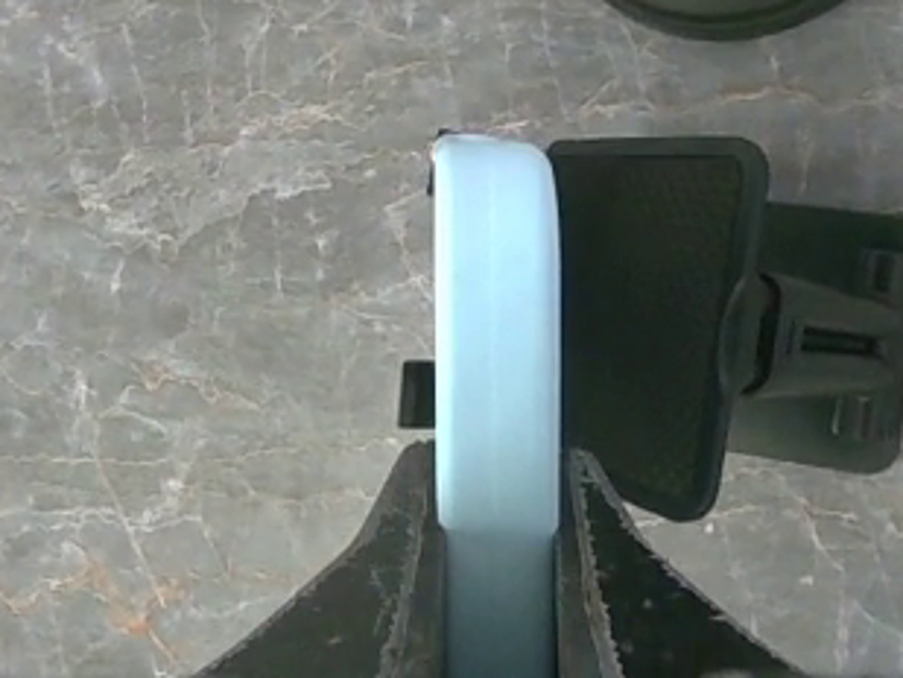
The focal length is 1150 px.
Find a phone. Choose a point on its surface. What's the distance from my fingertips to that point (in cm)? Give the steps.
Where the fingertips would meet: pixel (509, 474), depth ≈ 14.9 cm
Phone: pixel (495, 346), depth ≈ 11.3 cm
Ahead = object depth - fingertip depth = 11.3 - 14.9 = -3.6 cm
Right of the fingertips ≈ -0.1 cm
Down from the fingertips ≈ -1.8 cm
Distance = sqrt(ahead^2 + right^2 + down^2) = sqrt((-3.6)^2 + (-0.1)^2 + (-1.8)^2) = 4.0 cm
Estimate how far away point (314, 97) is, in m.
0.366
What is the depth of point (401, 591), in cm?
9.7
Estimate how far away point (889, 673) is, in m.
0.309
